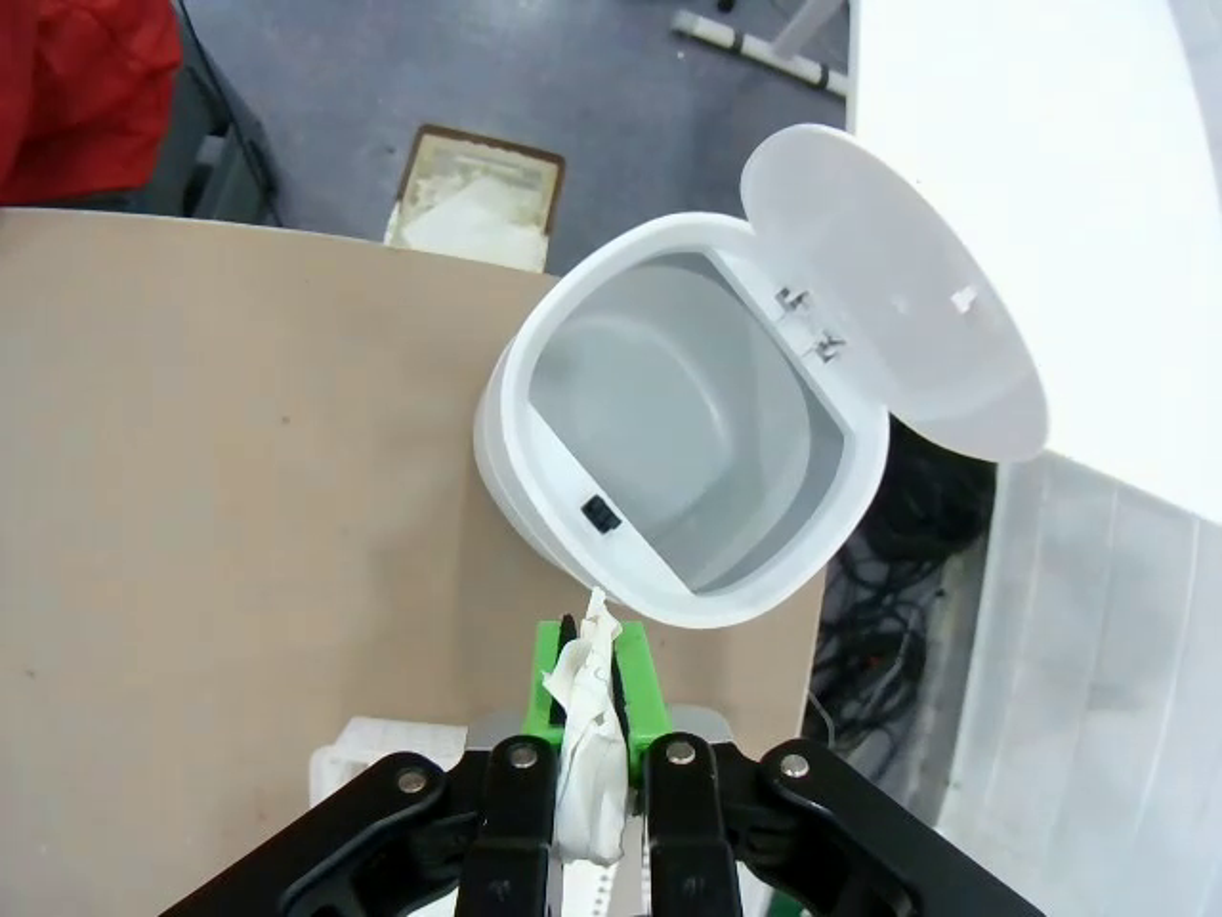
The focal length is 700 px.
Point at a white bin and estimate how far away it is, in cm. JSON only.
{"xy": [707, 381], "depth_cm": 32.9}
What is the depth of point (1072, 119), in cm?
48.9
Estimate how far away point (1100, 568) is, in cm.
110.4
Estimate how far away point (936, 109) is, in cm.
44.2
